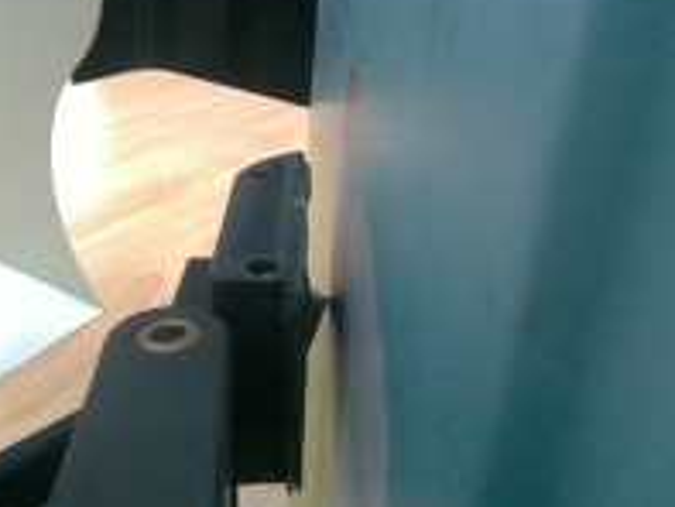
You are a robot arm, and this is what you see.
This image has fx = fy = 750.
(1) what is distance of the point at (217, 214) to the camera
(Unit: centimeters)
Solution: 40.5 centimeters
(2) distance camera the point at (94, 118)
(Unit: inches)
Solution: 20.4 inches
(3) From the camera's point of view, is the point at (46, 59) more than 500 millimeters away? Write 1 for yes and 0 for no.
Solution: 0
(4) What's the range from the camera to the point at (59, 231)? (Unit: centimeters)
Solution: 30.7 centimeters
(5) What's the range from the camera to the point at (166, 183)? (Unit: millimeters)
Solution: 431 millimeters
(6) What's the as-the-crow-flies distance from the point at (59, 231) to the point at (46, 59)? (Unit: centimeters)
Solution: 7.2 centimeters
